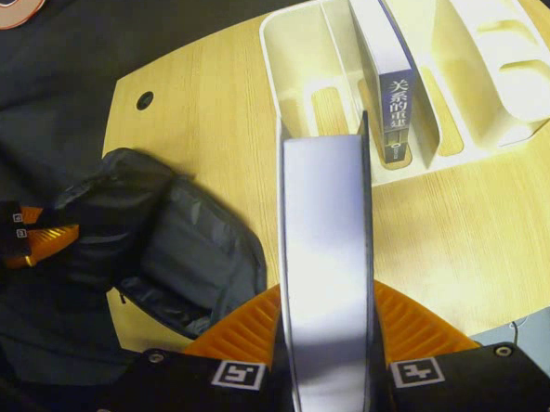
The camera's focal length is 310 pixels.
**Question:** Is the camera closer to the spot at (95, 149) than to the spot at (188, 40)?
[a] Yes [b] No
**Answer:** [b] No

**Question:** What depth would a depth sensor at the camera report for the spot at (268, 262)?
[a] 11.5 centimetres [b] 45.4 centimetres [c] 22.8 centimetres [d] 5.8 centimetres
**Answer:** [b] 45.4 centimetres

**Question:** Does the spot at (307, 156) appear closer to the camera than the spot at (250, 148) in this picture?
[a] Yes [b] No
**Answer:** [a] Yes

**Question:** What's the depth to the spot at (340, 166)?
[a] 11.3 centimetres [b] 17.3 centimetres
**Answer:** [a] 11.3 centimetres

